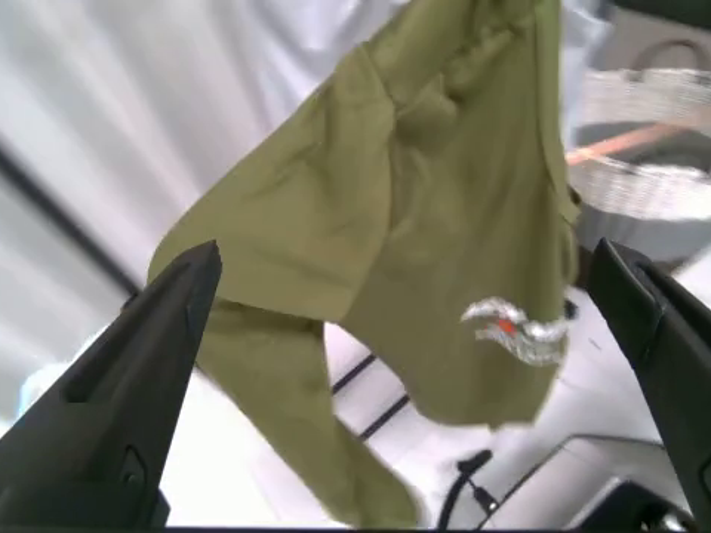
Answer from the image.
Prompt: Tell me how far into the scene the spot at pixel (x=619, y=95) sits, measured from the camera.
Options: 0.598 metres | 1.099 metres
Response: 1.099 metres

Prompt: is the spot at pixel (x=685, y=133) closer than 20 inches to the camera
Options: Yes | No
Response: No

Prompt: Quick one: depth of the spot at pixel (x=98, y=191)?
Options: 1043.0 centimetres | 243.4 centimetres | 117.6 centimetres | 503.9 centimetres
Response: 117.6 centimetres

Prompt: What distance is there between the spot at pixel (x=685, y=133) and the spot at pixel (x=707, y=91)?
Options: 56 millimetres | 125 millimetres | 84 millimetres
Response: 125 millimetres

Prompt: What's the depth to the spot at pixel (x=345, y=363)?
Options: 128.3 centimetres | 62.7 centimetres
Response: 128.3 centimetres

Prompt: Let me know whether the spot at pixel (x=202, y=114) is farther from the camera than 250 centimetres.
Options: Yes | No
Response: No

